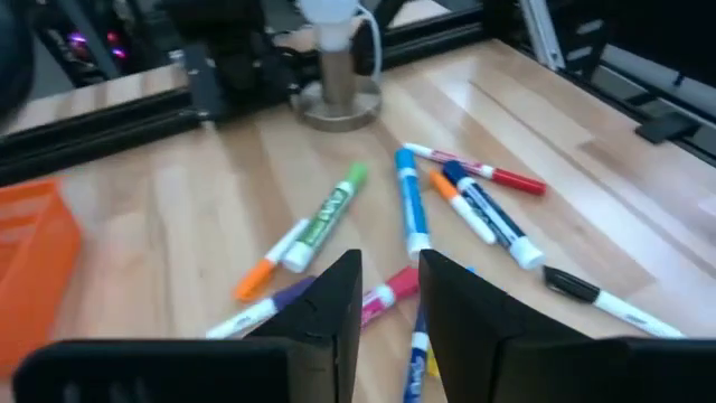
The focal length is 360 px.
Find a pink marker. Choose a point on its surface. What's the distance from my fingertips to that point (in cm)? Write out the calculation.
Where the fingertips would meet: at (394, 268), depth: about 11.0 cm
Pink marker: at (498, 175), depth: about 32.4 cm
Ahead = object depth - fingertip depth = 32.4 - 11.0 = 21.4 cm
Right of the fingertips: about 11.3 cm
Down from the fingertips: about -4.6 cm
Distance = sqrt(ahead^2 + right^2 + down^2) = sqrt(21.4^2 + 11.3^2 + (-4.6)^2) = 24.6 cm
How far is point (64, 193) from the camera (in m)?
0.373
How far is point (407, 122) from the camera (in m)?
0.402
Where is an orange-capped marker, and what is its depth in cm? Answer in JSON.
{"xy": [468, 213], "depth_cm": 30.0}
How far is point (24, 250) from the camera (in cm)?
25.3
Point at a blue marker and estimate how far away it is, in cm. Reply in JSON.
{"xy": [414, 214], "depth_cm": 29.4}
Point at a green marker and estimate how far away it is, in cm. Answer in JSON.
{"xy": [297, 259], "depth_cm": 27.7}
